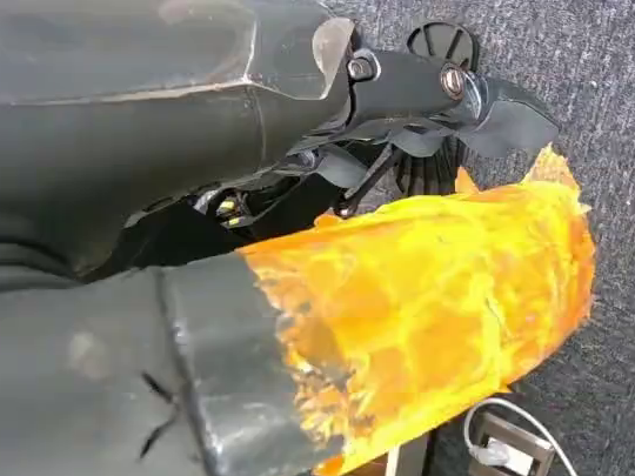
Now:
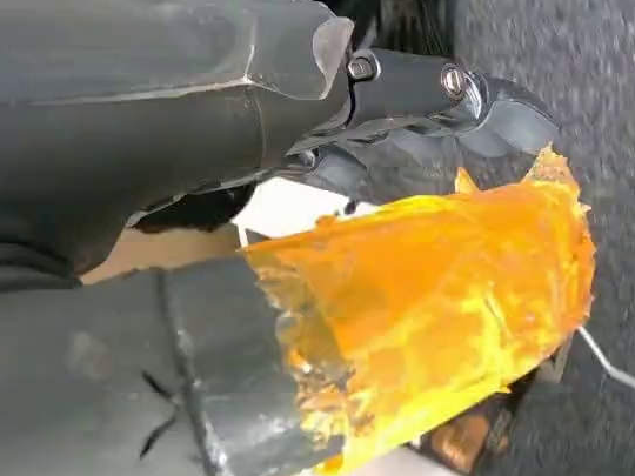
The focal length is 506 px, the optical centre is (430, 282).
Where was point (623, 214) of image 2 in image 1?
[610, 344]
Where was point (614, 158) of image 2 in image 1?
[604, 289]
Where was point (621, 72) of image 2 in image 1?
[615, 213]
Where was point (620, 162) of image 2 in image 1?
[609, 295]
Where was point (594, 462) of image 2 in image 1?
out of view
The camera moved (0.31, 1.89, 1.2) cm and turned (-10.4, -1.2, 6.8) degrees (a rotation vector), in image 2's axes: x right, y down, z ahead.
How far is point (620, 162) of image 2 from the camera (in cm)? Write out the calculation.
Match in image 1: (609, 295)
Lens distortion: small
With the camera's turn undone = (609, 295) rotated by (10.4, 1.2, -6.8) degrees = (619, 180)
Parallax in y = 180 - 162 = 18 px
Pixels from centre = 180 - 282 = -102 px
Depth = (focal length * move down - pixels from centre * move ahead) / parallax = (506 * 1.89 - (-102) * 1.2) / 18 = (956.34 - (-122.4)) / 18 = 1078.74 / 18 = 59.9 cm
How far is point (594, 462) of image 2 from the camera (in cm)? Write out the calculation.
Match in image 1: out of view, so can't triangulate
Depth ~ 82.8 cm
